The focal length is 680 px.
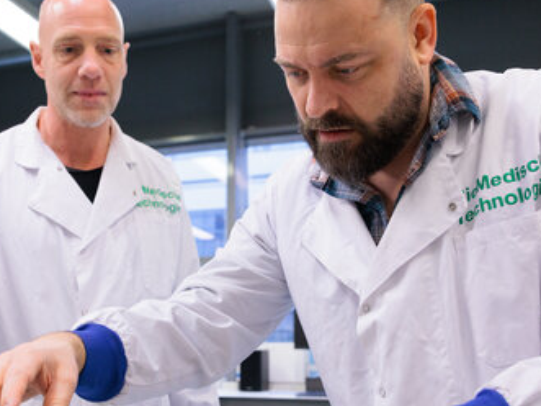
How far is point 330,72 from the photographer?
104cm

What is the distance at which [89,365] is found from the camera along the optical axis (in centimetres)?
99

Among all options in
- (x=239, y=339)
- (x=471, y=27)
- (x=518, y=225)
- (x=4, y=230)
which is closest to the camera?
(x=518, y=225)

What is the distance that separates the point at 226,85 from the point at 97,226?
3.51 m

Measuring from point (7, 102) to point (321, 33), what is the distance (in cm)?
492

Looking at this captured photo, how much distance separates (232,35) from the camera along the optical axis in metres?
4.91

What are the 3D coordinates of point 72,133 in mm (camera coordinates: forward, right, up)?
(1653, -492, 173)

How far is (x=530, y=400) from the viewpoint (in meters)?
0.74

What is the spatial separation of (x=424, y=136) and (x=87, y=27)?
35.1 inches

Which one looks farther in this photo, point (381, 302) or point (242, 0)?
point (242, 0)

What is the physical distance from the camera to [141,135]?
501 centimetres

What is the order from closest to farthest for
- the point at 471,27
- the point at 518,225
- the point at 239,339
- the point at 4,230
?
the point at 518,225 → the point at 239,339 → the point at 4,230 → the point at 471,27

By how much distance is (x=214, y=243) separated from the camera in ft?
16.0

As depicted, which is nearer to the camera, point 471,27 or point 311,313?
point 311,313

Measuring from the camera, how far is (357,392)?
110cm

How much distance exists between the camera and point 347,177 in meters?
1.13

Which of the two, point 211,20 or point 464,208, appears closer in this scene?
point 464,208

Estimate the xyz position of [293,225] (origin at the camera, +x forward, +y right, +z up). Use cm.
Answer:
(122, 4, -4)

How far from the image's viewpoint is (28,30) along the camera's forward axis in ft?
11.7

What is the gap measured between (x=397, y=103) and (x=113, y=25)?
0.86 m

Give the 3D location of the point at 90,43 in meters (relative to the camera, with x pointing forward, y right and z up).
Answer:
(1.62, -0.43, 0.38)

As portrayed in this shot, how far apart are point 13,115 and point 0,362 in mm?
4861

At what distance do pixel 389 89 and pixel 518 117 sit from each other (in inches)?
7.9
